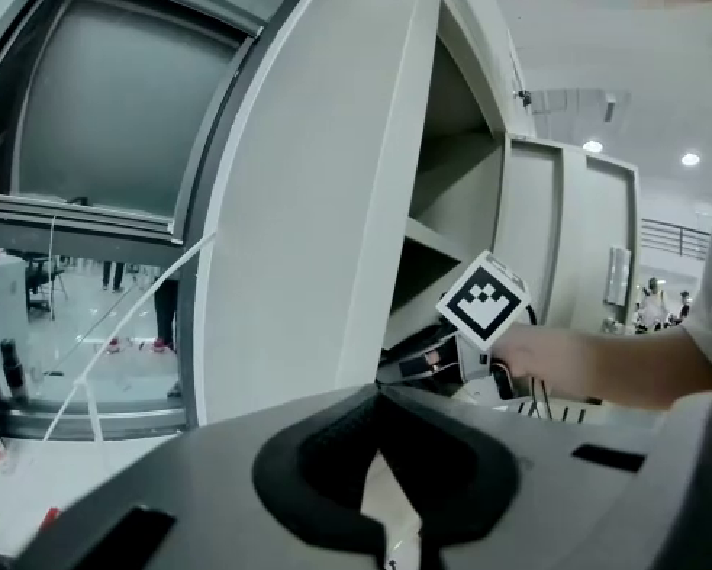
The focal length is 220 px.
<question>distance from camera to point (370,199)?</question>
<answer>9.6 centimeters.</answer>
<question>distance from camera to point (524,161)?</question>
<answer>26.6 centimeters.</answer>
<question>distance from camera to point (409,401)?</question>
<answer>9.1 centimeters.</answer>
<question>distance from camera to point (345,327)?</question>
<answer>10.1 centimeters.</answer>
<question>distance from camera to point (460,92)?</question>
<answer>22.1 centimeters.</answer>
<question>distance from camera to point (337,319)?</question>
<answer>10.5 centimeters.</answer>
